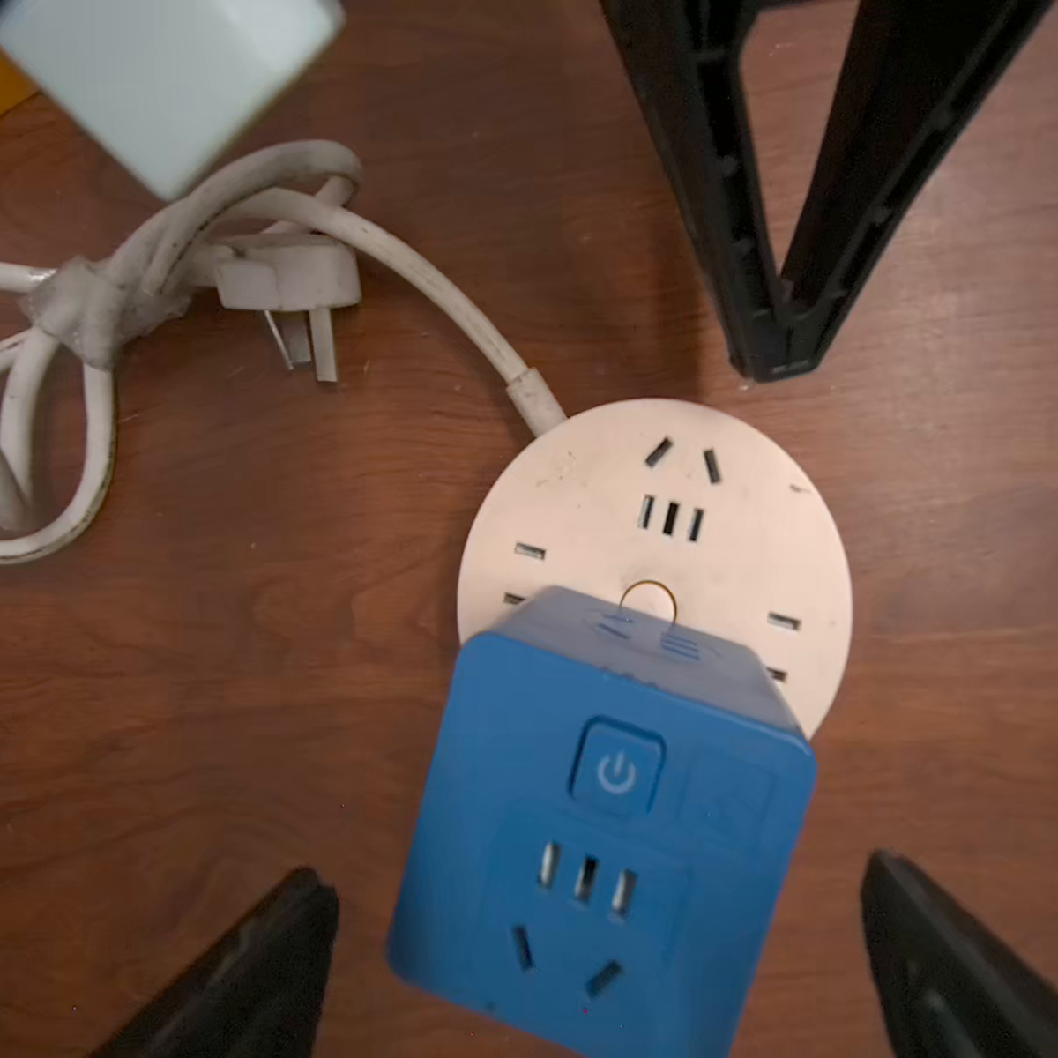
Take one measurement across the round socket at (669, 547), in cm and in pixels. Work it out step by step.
Physical span ≈ 10.8 cm
Opposite edges: (486, 497), (852, 597)
Apparent span = √((852 - 486)² + (597 - 497)²) = 379 px
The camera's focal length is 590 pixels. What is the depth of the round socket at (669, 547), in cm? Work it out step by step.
Depth = focal length × physical span / apparent span = 590 × 10.8 / 379 = 16.8 cm
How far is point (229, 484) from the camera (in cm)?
19.2
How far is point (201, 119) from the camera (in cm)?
6.7
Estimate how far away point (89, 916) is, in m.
0.202
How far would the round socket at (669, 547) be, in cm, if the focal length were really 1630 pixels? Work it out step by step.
Depth = focal length × physical span / apparent span = 1630 × 10.8 / 379 = 46.4 cm
